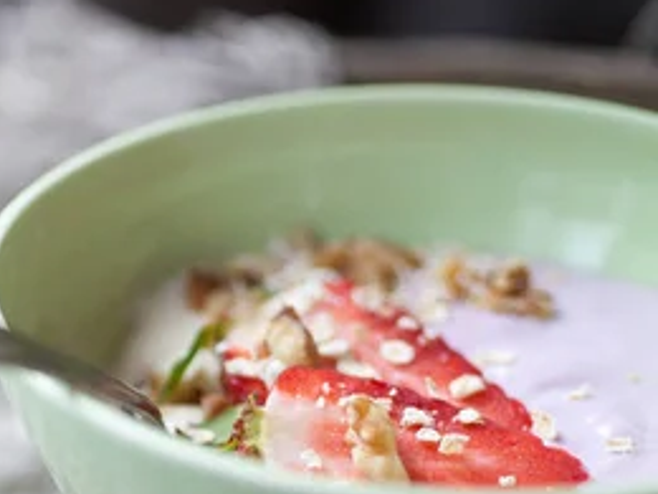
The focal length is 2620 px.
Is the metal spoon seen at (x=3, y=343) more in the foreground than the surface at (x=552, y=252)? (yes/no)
yes
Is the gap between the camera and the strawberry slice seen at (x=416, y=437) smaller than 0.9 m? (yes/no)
yes
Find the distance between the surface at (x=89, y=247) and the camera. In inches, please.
16.1 in
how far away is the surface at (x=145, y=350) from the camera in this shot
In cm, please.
41.6 cm
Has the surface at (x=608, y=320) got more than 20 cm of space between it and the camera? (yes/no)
yes
